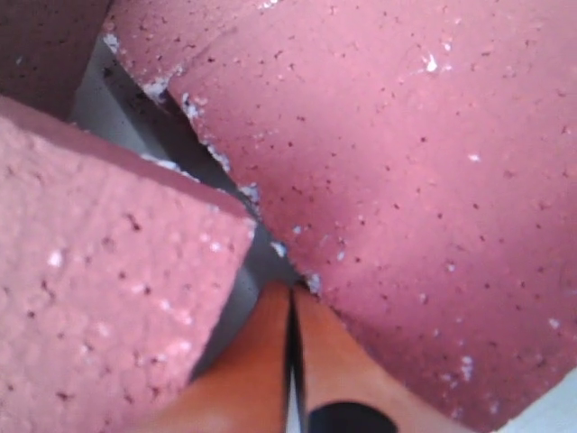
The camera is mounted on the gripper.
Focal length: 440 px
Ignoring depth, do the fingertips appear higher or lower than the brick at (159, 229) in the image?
Lower

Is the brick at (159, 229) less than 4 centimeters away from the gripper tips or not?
No

